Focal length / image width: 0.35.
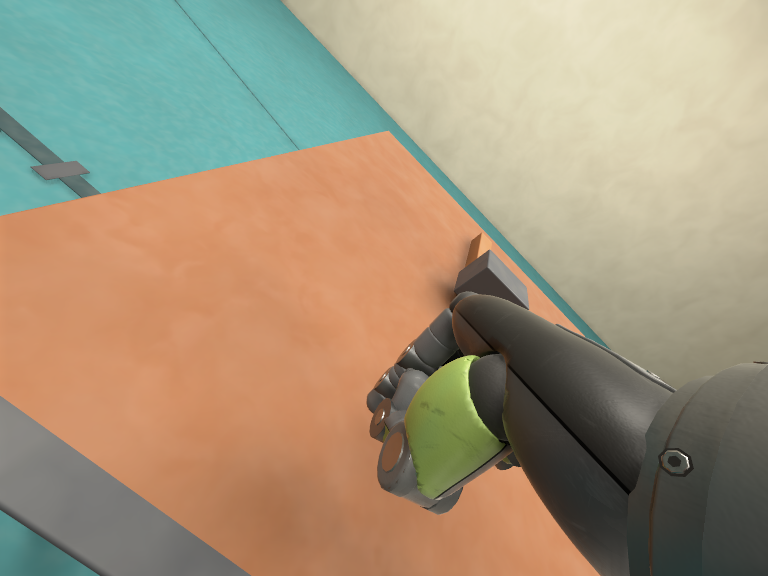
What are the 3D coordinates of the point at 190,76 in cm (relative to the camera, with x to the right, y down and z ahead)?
(-116.2, -127.0, 176.5)

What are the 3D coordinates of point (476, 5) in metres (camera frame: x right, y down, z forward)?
(1.023, -3.123, 3.250)

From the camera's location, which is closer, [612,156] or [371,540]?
[371,540]

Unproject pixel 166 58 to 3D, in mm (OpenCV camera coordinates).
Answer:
(-1270, -1340, 1716)

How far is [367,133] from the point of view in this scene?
3147 millimetres

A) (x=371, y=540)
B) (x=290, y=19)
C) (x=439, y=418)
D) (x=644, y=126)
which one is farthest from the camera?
(x=290, y=19)

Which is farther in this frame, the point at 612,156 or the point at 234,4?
the point at 612,156

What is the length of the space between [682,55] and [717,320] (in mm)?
3359

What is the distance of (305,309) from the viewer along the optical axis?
9.41 inches

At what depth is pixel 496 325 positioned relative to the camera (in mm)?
97

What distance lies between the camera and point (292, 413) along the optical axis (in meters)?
0.187

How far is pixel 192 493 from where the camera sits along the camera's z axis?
0.139m

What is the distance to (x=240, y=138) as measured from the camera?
174.0 centimetres

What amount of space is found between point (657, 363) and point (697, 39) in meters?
4.172

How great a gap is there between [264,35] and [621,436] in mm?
3914

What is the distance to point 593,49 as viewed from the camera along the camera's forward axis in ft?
10.243

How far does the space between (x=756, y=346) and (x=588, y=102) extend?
160.13 inches

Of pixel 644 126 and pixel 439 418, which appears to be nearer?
pixel 439 418

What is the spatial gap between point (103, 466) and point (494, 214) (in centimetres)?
464.8

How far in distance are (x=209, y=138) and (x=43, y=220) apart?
1772mm

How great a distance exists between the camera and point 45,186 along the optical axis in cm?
96.3

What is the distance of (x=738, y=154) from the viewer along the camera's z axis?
3.156 m

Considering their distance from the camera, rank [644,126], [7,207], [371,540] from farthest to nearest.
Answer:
[644,126] → [7,207] → [371,540]
